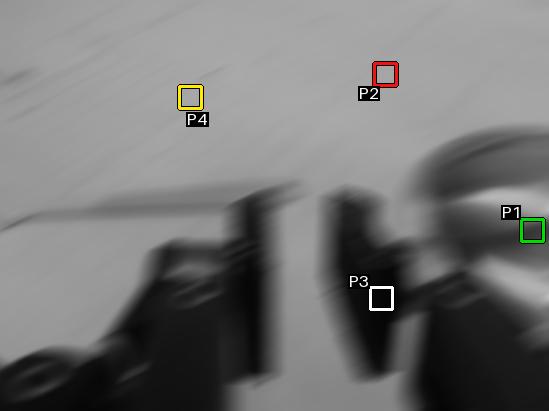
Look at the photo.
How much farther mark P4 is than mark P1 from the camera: 0.102 m.
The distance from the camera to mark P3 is 0.077 m.
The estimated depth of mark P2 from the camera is 0.304 m.
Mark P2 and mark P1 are 0.158 m apart.
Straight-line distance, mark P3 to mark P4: 0.249 m.
